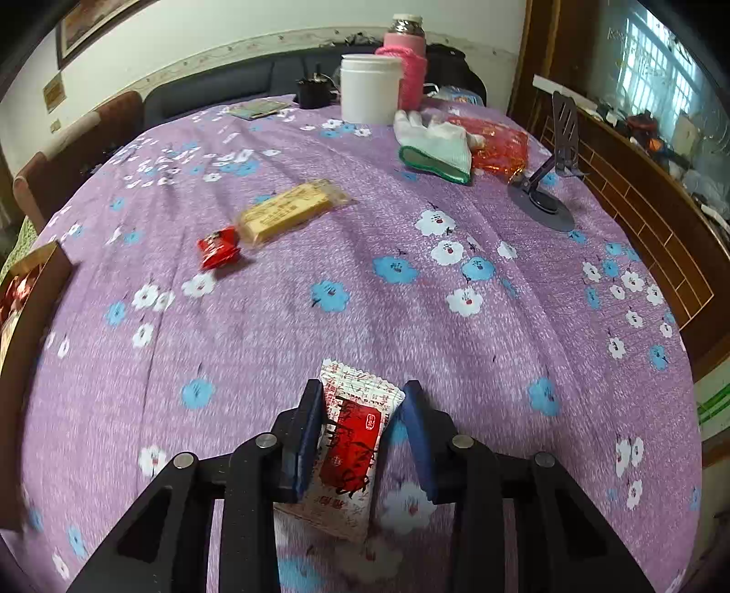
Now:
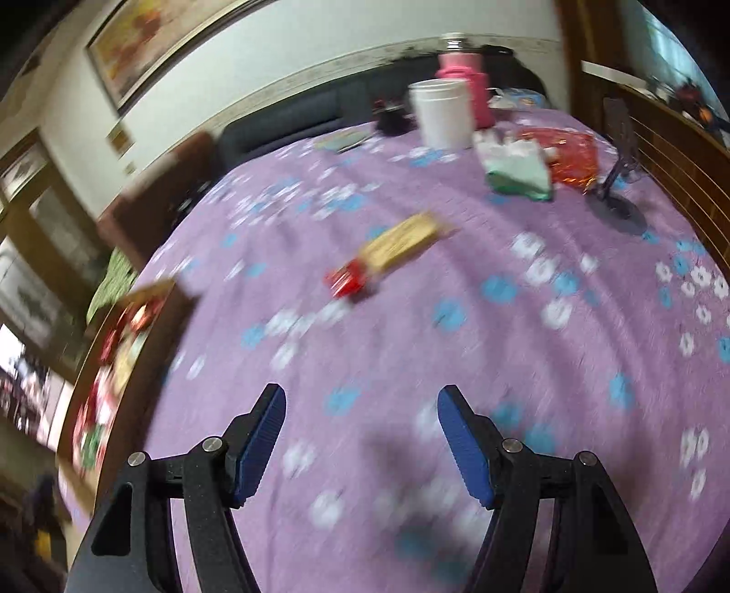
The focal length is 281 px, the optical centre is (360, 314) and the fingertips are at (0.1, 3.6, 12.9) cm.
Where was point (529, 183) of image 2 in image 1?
[446, 162]
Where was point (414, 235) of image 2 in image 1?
[303, 203]
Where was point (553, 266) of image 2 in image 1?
[462, 249]
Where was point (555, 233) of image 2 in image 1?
[468, 216]
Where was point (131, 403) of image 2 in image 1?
[10, 384]
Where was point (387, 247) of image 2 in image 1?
[268, 215]
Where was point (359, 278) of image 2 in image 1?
[230, 248]
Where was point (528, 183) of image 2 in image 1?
[444, 162]
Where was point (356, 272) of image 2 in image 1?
[228, 241]
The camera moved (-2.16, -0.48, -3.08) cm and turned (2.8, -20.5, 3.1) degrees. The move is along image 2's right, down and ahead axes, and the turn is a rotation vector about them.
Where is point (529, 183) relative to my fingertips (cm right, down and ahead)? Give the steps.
In image 1: (446, 162)
Lens distortion: too large to triangulate
Depth by eye ≈ 22.7 cm
Right of the camera ≈ 17.4 cm
Down from the camera ≈ -13.5 cm
From the fingertips = (right, down, depth) - fingertips = (17.4, -13.5, 22.7) - (0.1, 3.6, 12.9) = (17.3, -17.1, 9.8) cm
Is that point where the fingertips would close? no
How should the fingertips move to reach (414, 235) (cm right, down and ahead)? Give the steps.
In image 1: (303, 203)
Lens distortion: too large to triangulate
Depth by eye ≈ 23.6 cm
Right of the camera ≈ 4.7 cm
Down from the camera ≈ -7.0 cm
From the fingertips = (right, down, depth) - fingertips = (4.7, -7.0, 23.6) - (0.1, 3.6, 12.9) = (4.6, -10.6, 10.7) cm
Is that point where the fingertips would close? no
